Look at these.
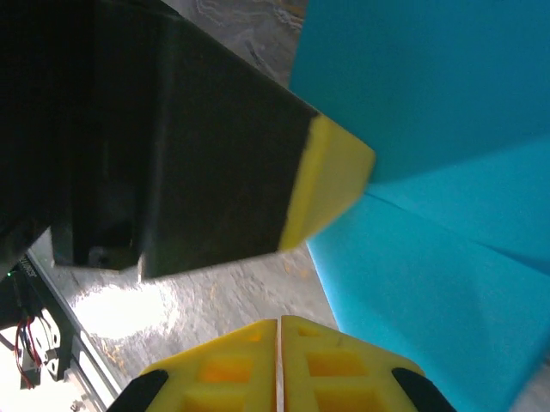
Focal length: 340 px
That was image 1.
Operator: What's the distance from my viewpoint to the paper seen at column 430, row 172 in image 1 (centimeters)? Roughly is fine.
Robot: 9
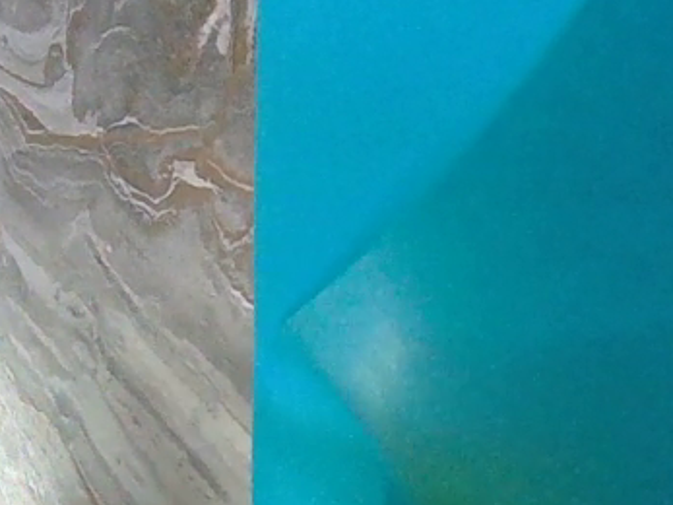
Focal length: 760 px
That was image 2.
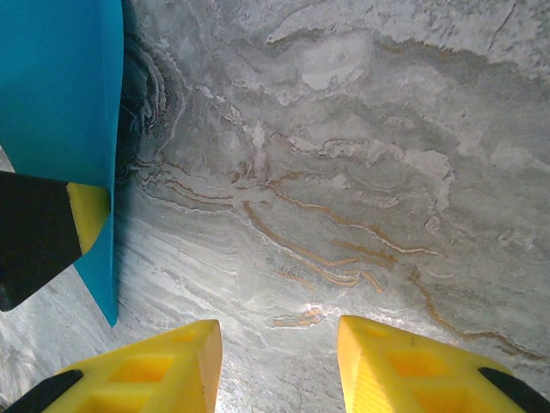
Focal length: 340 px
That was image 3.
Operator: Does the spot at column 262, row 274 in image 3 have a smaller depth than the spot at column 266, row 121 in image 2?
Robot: nope
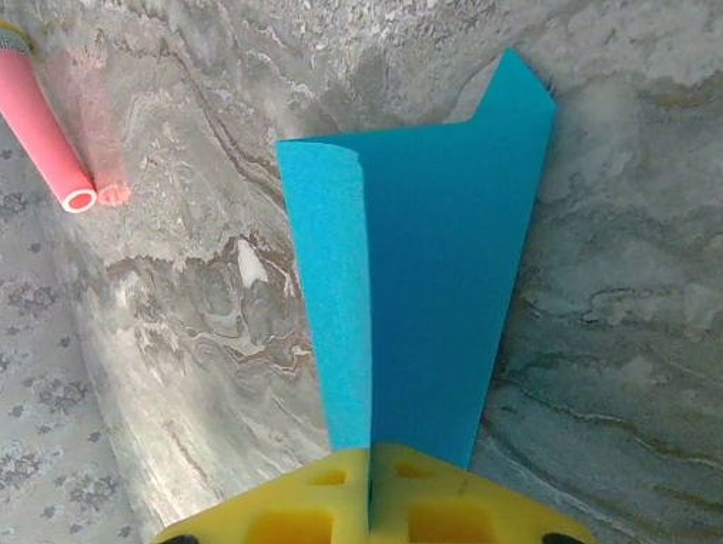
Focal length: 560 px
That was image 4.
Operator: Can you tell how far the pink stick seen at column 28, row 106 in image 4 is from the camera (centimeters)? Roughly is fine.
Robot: 37
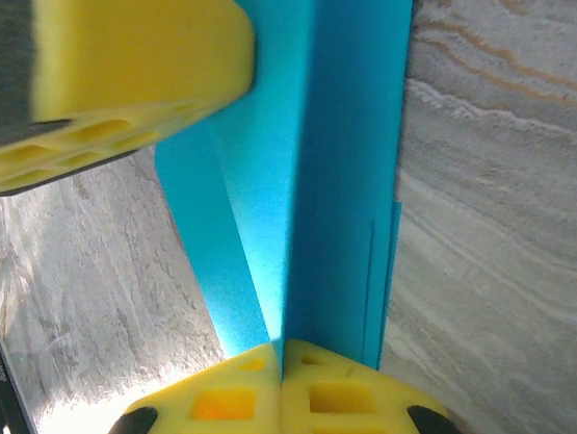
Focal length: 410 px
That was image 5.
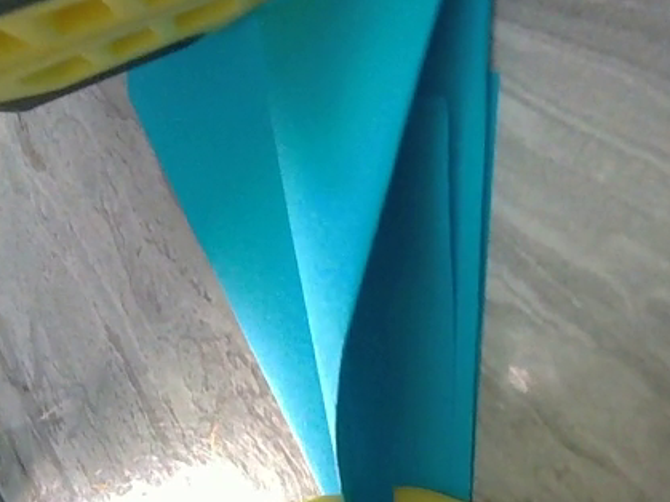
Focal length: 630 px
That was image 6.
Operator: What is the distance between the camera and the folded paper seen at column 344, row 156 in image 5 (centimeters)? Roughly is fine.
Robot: 8
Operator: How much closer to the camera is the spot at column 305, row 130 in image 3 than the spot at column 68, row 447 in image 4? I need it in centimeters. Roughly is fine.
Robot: 50
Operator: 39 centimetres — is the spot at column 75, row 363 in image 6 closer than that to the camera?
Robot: yep
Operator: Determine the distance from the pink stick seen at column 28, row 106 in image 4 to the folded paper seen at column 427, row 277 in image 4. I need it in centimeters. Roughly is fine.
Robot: 39
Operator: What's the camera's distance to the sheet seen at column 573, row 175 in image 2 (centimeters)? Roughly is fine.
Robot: 7
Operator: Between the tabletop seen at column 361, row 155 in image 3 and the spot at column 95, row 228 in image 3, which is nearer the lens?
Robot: tabletop seen at column 361, row 155 in image 3
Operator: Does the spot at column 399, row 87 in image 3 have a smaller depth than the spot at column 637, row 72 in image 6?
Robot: nope
